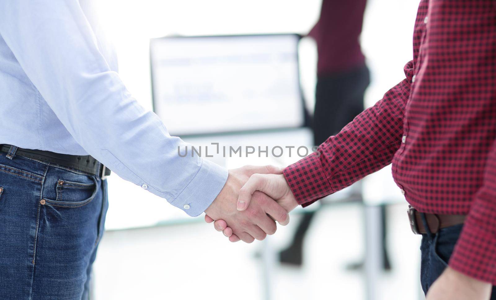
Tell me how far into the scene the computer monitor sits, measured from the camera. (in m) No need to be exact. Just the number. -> 1.7
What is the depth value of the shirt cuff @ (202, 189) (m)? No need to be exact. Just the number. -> 1.0
